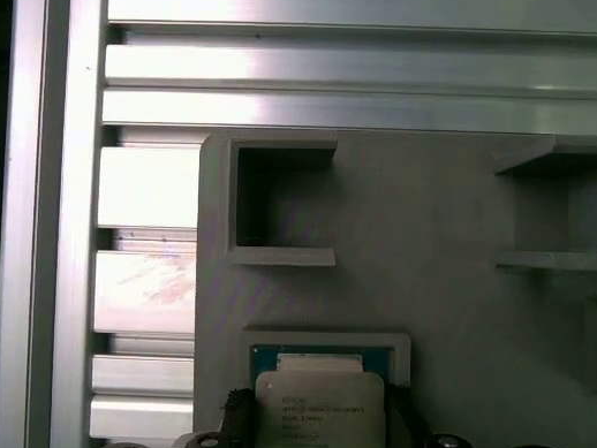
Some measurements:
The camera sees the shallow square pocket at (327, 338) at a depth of 6.1 in.
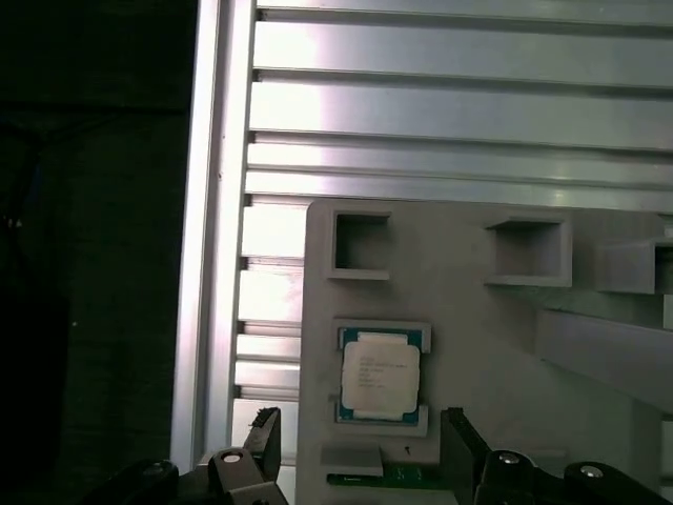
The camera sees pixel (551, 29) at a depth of 10.2 in.
